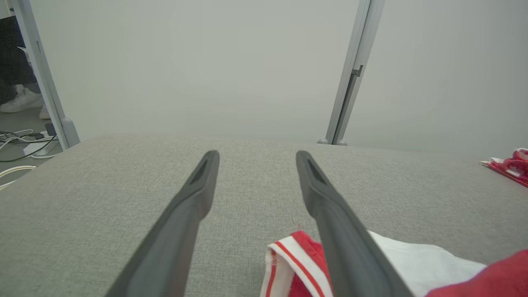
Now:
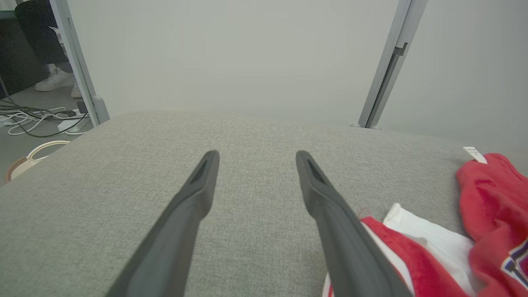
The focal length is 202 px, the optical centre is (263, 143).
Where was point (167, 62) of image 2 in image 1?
[139, 85]
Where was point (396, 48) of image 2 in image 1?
[353, 70]
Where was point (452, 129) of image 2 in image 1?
[410, 140]
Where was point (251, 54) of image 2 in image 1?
[222, 77]
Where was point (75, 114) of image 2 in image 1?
[43, 137]
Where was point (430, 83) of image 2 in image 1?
[386, 101]
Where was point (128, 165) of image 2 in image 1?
[92, 191]
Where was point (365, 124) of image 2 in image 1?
[332, 141]
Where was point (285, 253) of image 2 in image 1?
[236, 267]
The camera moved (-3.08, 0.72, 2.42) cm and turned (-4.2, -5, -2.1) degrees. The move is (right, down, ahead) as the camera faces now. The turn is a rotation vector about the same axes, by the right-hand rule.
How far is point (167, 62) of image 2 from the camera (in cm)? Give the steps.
In image 1: (139, 85)
Lens distortion: small
With the camera's turn undone = (139, 85) rotated by (4.2, 5, 2.1) degrees = (162, 68)
Shift in y = 68 - 62 = 6 px, too small to triangulate
Depth by eye ≈ 64.7 cm
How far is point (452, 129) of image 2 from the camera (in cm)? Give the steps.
In image 1: (410, 140)
Lens distortion: too large to triangulate
Depth by eye ≈ 64.5 cm
